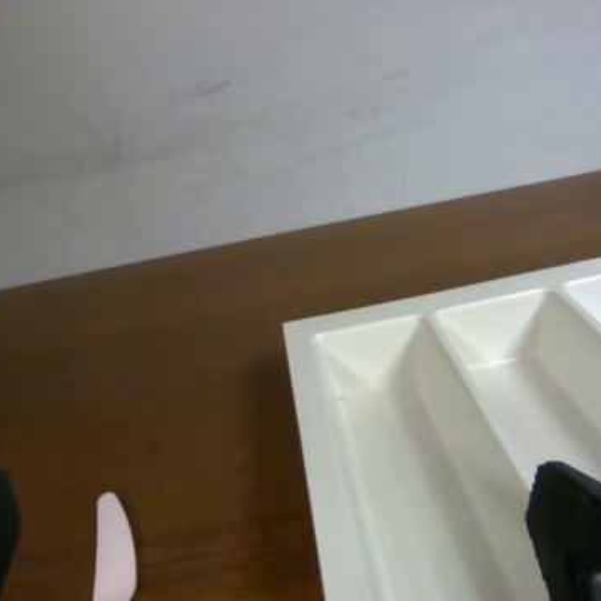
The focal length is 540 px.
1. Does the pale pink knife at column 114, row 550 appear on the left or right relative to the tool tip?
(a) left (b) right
a
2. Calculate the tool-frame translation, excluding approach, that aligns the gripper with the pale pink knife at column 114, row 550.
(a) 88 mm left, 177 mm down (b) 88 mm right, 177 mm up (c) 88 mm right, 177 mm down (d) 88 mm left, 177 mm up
a
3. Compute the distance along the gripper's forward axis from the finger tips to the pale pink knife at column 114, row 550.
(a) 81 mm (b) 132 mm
b
